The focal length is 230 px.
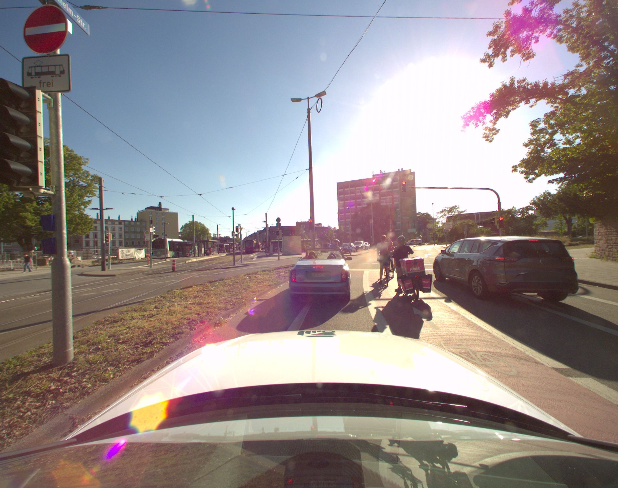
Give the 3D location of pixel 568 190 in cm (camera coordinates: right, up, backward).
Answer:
(1516, 303, -1375)

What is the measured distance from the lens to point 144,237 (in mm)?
23962

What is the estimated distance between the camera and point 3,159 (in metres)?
2.61

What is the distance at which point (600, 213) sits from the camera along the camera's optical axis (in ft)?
40.7

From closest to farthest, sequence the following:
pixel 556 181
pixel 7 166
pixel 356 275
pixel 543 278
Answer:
1. pixel 7 166
2. pixel 543 278
3. pixel 356 275
4. pixel 556 181

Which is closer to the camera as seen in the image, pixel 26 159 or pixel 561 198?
pixel 26 159

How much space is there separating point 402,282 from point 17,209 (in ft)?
171

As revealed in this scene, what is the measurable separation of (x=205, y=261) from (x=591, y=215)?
33762mm

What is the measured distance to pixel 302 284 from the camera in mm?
5855

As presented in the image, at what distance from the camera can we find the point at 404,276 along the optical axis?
6.47 metres

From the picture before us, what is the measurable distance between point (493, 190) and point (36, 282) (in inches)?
1185

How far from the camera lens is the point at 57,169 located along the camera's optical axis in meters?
2.82

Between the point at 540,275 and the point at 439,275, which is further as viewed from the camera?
the point at 439,275

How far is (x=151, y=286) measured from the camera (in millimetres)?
9885

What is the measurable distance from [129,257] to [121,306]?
3747 cm

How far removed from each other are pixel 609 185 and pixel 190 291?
63.5 ft

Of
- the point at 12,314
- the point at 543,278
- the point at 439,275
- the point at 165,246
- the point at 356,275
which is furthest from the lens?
the point at 165,246

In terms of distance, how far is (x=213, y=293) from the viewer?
22.3ft

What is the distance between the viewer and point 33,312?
6074 mm

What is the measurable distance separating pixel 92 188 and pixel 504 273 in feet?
210

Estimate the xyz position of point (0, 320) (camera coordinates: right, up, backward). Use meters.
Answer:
(-7.37, -1.81, -5.44)

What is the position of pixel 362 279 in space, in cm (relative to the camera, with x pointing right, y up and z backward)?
(205, -151, -961)

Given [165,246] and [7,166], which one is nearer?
[7,166]
